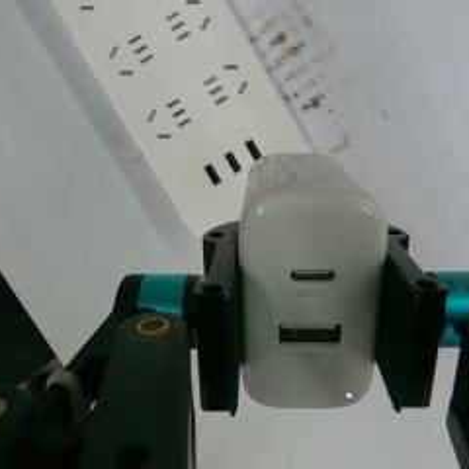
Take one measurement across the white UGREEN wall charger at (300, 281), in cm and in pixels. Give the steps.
Real size ≈ 2.9 cm
Edges: (243, 281), (380, 281)
Size in the image = 380 - 243 = 137 px
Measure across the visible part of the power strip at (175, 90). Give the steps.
Real size ≈ 8.4 cm
Edges: (124, 121), (248, 47)
Size in the image = √((248 - 124)² + (121 - 47)²) = 144 px
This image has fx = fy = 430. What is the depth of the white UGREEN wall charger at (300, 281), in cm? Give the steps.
Depth = focal length · real size / size in the image = 430 · 2.9 / 137 = 9.1 cm
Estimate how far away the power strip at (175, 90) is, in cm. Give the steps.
Depth = focal length · real size / size in the image = 430 · 8.4 / 144 = 25.1 cm
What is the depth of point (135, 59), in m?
0.25
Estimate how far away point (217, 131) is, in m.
0.25
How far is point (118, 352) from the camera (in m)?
0.07
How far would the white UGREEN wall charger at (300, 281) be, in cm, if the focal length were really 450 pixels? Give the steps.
Depth = focal length · real size / size in the image = 450 · 2.9 / 137 = 9.5 cm
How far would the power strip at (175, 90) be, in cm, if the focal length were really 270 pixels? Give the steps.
Depth = focal length · real size / size in the image = 270 · 8.4 / 144 = 15.8 cm
